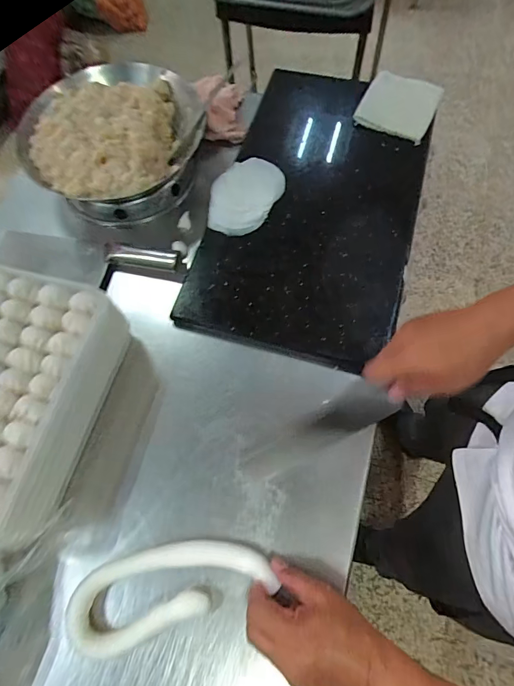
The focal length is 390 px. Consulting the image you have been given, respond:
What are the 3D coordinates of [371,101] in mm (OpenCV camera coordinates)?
(199, -420, 674)

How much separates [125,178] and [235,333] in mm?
287

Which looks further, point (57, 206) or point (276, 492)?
point (57, 206)

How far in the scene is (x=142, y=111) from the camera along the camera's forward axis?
0.627 metres

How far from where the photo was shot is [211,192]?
25.22 inches

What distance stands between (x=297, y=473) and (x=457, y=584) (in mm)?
260

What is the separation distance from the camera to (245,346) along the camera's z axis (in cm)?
54.8

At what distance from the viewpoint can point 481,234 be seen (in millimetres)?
1628

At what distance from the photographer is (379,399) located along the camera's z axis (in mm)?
487

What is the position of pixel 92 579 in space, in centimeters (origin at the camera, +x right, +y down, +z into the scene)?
(-18.4, 26.4, 43.2)

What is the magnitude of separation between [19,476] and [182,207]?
48.0cm

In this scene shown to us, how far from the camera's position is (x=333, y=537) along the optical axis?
1.478 ft

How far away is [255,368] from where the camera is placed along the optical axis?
54.0cm

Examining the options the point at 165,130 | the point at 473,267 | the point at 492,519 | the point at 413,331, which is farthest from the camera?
the point at 473,267

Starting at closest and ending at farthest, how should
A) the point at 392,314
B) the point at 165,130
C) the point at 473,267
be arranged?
the point at 392,314 → the point at 165,130 → the point at 473,267

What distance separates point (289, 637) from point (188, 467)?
0.692 feet

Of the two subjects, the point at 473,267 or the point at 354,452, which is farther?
the point at 473,267

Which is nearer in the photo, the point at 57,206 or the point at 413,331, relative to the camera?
the point at 413,331

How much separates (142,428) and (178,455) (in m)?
0.068

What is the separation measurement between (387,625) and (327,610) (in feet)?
3.176

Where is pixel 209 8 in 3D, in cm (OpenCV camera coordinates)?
(-20.3, -142.8, 165.5)

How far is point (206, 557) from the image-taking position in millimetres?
442

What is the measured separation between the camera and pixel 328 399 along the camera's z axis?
0.512 meters
